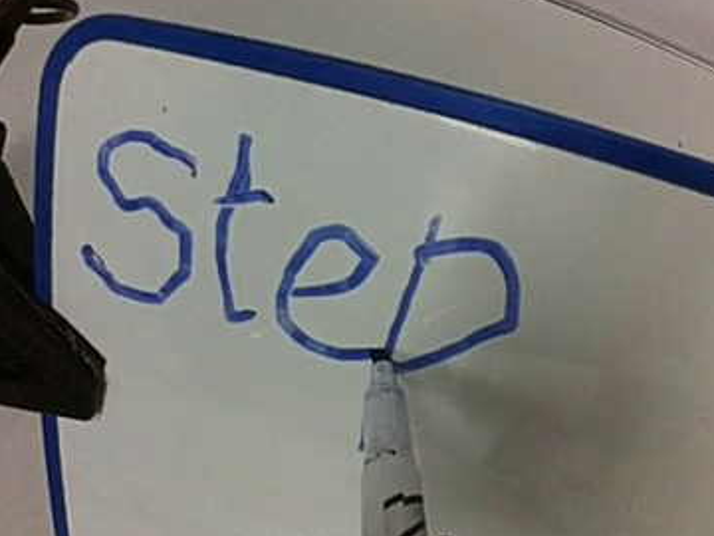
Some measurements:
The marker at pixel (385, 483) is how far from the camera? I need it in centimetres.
10.7 cm or so.

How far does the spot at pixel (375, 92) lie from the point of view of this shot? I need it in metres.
Estimated at 0.120 m.

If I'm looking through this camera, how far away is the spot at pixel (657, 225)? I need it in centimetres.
11.2 cm or so.

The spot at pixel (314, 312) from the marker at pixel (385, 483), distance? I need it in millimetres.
Approximately 44 mm.

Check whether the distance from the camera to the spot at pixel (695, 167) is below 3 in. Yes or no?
No

